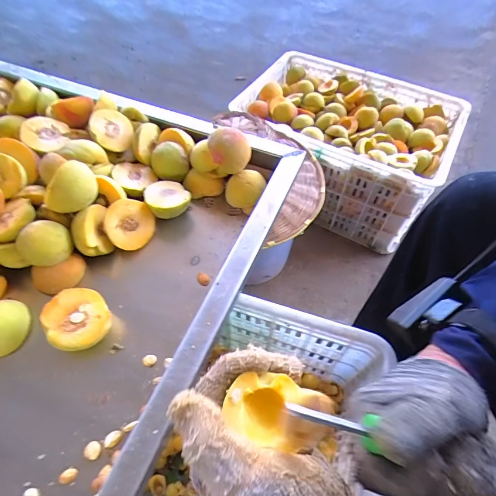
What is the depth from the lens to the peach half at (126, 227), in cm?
42.4
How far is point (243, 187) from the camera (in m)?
0.45
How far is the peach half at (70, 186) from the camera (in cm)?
38.0
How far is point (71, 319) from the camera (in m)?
0.34
